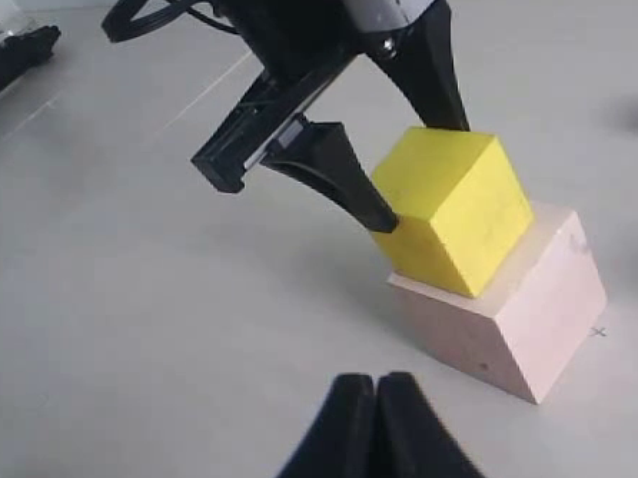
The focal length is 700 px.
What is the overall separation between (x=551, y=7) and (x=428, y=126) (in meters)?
0.404

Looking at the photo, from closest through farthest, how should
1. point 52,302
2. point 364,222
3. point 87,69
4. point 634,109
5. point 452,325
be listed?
1. point 364,222
2. point 452,325
3. point 634,109
4. point 52,302
5. point 87,69

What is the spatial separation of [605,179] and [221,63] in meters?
0.672

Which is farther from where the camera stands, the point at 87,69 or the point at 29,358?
the point at 87,69

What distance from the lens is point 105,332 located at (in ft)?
2.175

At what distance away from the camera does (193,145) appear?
0.872m

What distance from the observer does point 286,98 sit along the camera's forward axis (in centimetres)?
31.1

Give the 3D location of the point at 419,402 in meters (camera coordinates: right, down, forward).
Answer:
(0.015, 0.024, 0.103)

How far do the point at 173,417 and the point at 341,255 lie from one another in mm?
178

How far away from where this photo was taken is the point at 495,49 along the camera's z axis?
696mm

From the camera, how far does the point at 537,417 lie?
1.282ft

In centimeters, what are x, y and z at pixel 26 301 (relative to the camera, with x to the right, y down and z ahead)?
(-31.1, 6.6, 78.2)

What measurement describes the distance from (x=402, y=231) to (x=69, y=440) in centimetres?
36.2

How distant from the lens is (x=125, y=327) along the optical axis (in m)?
0.655

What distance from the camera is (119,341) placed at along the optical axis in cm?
64.2

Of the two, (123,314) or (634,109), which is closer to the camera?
(634,109)

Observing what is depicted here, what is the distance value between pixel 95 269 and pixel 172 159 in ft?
0.591

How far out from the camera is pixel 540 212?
1.266 ft

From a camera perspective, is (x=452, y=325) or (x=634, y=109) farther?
(x=634, y=109)

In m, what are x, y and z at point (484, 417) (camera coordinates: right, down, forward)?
(0.096, 0.104, 0.407)

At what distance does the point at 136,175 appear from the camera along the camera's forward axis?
88.7cm

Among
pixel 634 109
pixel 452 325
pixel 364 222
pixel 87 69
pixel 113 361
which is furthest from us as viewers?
pixel 87 69

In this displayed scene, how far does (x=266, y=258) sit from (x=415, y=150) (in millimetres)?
277
